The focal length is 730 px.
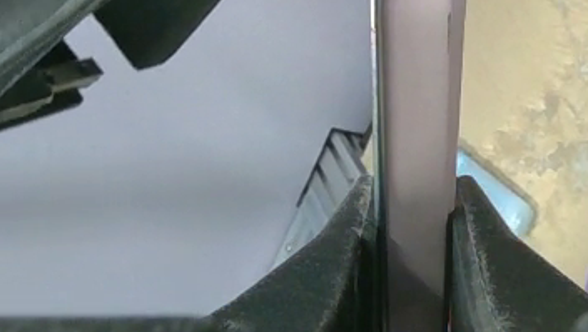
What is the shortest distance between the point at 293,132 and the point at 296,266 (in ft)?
1.998

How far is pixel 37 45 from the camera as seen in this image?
0.217 meters

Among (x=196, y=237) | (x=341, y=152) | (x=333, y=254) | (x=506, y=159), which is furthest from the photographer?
(x=196, y=237)

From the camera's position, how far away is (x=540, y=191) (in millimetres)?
451

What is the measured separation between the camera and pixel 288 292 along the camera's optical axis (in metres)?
0.088

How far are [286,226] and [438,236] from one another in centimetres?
66.5

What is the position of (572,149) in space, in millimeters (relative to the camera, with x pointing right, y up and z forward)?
(172, 10, 430)

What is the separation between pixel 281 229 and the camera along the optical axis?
777 mm

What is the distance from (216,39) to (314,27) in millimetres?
86

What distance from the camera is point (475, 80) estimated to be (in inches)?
20.81

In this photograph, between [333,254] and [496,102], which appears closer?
[333,254]

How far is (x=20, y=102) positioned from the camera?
263mm

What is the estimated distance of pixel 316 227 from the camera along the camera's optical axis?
720 mm

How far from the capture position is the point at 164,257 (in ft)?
2.464

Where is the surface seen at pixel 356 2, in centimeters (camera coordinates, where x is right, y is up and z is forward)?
(5.6, 14.5, 63.7)

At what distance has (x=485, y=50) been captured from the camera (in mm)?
521

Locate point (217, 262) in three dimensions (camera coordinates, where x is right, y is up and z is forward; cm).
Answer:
(-7.4, -9.8, 77.7)

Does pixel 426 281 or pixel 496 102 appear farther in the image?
pixel 496 102

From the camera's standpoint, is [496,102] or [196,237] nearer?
[496,102]

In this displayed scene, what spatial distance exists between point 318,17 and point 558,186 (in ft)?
0.937

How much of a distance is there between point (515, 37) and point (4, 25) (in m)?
0.364

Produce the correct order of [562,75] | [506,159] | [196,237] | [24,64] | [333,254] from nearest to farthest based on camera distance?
[333,254]
[24,64]
[562,75]
[506,159]
[196,237]

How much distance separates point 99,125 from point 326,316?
59.1 cm
